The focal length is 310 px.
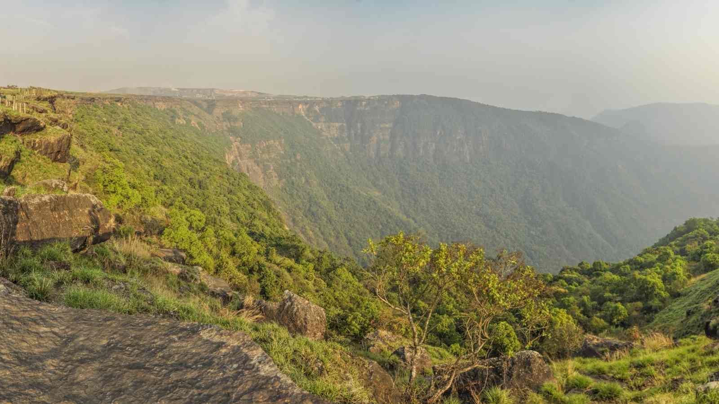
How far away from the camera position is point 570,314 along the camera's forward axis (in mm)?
35625

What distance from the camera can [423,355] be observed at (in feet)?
52.4

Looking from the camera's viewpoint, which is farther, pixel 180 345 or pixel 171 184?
pixel 171 184

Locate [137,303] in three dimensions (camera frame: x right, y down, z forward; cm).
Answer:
(-435, 199, 610)

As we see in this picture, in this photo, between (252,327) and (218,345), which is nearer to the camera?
(218,345)

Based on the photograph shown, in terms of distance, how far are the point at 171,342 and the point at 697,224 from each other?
9530cm

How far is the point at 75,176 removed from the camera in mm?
29047

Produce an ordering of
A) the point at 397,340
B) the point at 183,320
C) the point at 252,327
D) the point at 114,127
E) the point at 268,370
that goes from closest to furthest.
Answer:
the point at 268,370, the point at 183,320, the point at 252,327, the point at 397,340, the point at 114,127

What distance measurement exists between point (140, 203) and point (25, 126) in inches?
455

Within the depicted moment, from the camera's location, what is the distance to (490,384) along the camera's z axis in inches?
416

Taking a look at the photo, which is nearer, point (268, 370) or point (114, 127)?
point (268, 370)

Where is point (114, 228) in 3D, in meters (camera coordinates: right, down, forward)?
(-9.95, 1.07, 12.64)

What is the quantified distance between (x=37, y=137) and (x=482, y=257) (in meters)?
36.9

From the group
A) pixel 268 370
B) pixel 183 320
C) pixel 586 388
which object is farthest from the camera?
pixel 586 388

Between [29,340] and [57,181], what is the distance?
18.6 metres

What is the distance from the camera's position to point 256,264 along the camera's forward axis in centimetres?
3912

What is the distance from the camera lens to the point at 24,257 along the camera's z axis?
7066mm

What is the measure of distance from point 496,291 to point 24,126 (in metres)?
38.9

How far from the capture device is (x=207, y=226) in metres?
44.2

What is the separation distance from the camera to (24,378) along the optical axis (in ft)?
10.8

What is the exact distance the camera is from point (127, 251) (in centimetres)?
1186

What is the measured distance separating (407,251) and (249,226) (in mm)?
66453

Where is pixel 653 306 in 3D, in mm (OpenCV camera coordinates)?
(29859, 10669, 31656)
